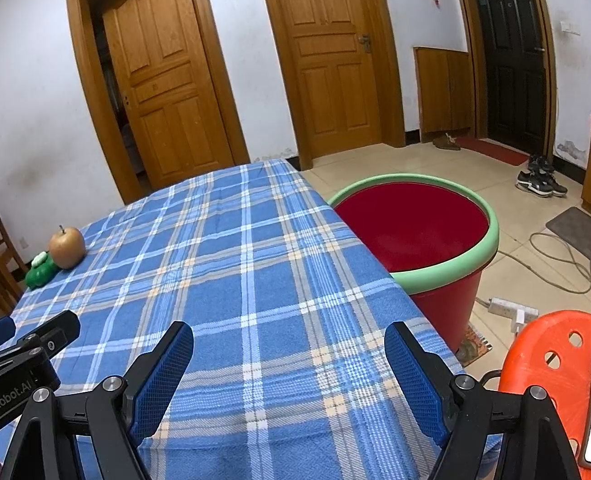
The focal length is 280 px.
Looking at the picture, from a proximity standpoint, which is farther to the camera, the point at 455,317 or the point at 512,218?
the point at 512,218

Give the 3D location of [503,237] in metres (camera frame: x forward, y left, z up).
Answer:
(1.023, -0.941, 0.018)

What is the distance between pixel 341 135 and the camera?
2278 mm

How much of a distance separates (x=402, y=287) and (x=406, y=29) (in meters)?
2.468

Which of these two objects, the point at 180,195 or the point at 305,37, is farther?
the point at 305,37

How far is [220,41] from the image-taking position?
1.462 meters

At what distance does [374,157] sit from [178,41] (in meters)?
1.771

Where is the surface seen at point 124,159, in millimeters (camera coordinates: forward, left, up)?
(1747, 1258, 605)

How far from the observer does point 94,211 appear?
1713 mm

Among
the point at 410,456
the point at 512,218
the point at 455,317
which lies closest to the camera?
the point at 410,456

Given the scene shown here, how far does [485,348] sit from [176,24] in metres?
2.414

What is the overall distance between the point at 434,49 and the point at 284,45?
4.421ft

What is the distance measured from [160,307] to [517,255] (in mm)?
1254

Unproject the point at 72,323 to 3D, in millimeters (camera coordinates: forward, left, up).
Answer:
(128, 139, -51)

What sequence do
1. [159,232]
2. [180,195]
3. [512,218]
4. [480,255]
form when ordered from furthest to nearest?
[512,218] > [180,195] > [159,232] > [480,255]

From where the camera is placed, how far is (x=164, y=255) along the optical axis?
1.069 ft

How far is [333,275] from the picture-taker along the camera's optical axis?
0.241 m

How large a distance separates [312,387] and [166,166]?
7.668 feet

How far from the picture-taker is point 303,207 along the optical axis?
0.362 metres

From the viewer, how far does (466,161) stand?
5.967ft

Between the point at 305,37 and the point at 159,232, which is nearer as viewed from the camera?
the point at 159,232

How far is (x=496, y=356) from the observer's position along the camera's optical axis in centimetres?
60.6

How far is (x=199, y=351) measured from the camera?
7.62 inches
